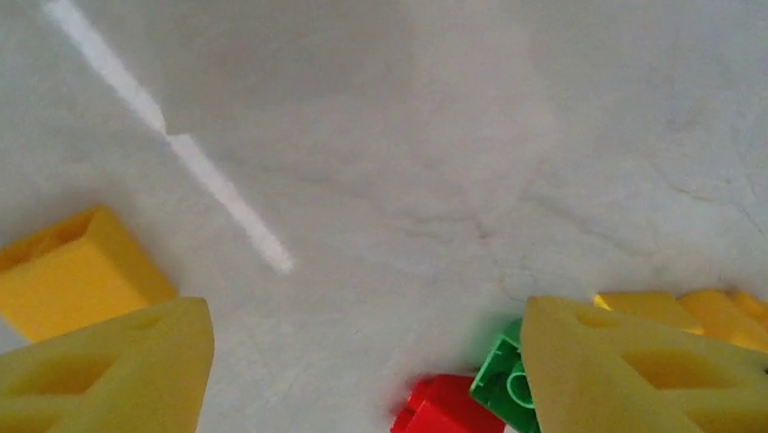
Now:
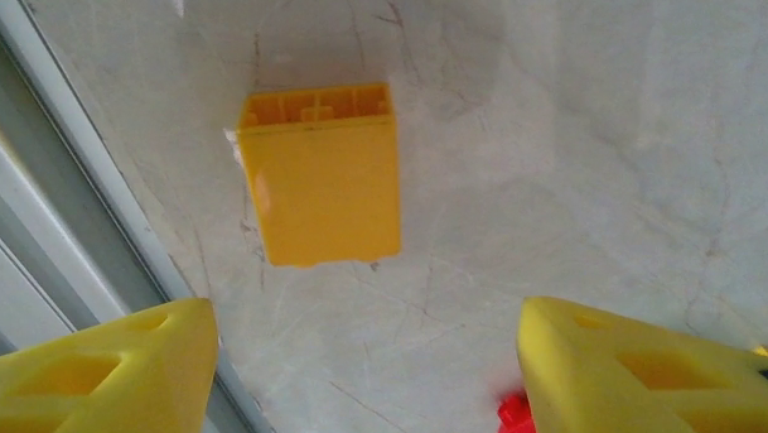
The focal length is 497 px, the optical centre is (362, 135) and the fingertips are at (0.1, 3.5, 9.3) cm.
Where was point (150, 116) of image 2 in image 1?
out of view
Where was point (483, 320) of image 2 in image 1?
[322, 354]
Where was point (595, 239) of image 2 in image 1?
[370, 258]
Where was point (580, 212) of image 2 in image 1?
[341, 242]
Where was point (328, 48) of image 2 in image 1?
[42, 193]
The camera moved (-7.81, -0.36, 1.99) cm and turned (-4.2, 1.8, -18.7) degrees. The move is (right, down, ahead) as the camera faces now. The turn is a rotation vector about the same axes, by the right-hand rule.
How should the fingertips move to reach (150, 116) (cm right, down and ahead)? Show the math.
In image 1: out of view, so can't triangulate
Depth by eye ≈ 11.0 cm
Right of the camera = (x - centre x) * depth / focal length = (150 - 362) * 11.0 / 497 = -4.7 cm
Down from the camera = (y - centre y) * depth / focal length = (116 - 135) * 11.0 / 497 = -0.4 cm
Offset = (right, down, depth) - fingertips = (-4.7, -0.4, 11.0) - (0.1, 3.5, 9.3) = (-4.8, -3.9, 1.7) cm
Between the fingers? no
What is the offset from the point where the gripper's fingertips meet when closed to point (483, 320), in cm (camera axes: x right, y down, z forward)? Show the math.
In image 1: (322, 354)
Lens distortion: small
With the camera's turn undone = (322, 354) rotated by (4.2, -1.8, 18.7) degrees = (247, 287)
Disparity in x = 247 - 483 = -236 px
Pixels from centre = 247 - 362 = -115 px
Depth = (focal length * move right - pixels from centre * move ahead) / disparity = (497 * (-7.81) - (-115) * 1.99) / (-236) = (-3881.57 - (-228.85)) / (-236) = -3652.72 / (-236) = 15.5 cm
Right of the camera = (x - centre x) * depth / focal length = (483 - 362) * 15.5 / 497 = 3.8 cm
Down from the camera = (y - centre y) * depth / focal length = (320 - 135) * 15.5 / 497 = 5.8 cm
Offset = (right, down, depth) - fingertips = (3.8, 5.8, 15.5) - (0.1, 3.5, 9.3) = (3.7, 2.3, 6.2) cm
Between the fingers? no
